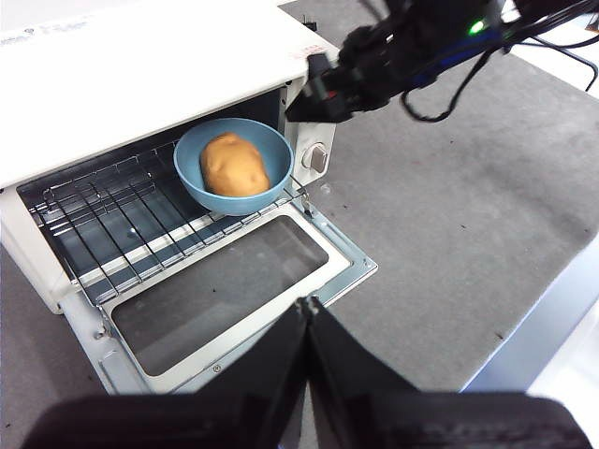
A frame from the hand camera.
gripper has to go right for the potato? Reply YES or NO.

NO

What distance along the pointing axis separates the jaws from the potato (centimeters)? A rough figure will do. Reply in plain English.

For the fingertips to be even with the potato, the arm must advance 33 centimetres.

